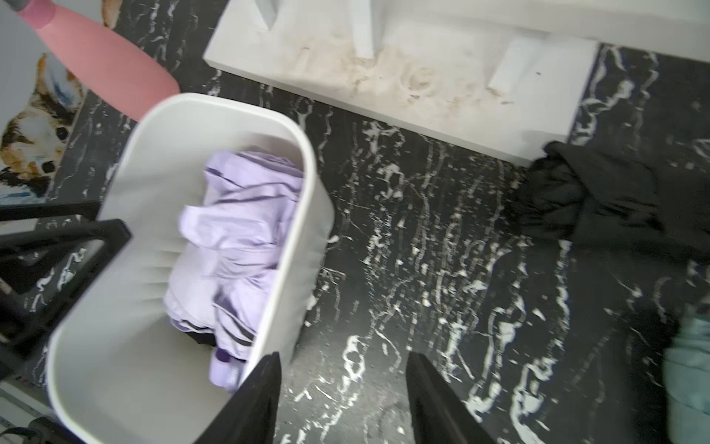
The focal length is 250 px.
**Question:** What's the depth of point (566, 330) in this frame? Use cm.
**Answer:** 24.1

**Question:** Estimate how far point (568, 419) lies from point (566, 330) in the physical scene. Use cm.
**Answer:** 7.4

**Question:** Which has the larger distance to the camera, point (307, 70) or point (570, 232)?
**Answer:** point (307, 70)

**Question:** checking depth order, point (568, 419) or point (61, 232) nearer the camera?
**Answer:** point (61, 232)

**Question:** Please estimate how far point (307, 70) lies from point (463, 244). Use cm.
**Answer:** 28.0

**Question:** If you measured straight from point (570, 232) to point (61, 232) with a ruler, what would you get? Use cm.
**Answer:** 37.0

**Question:** what is distance of point (463, 244) to the camera
Use cm.
**Answer:** 27.0

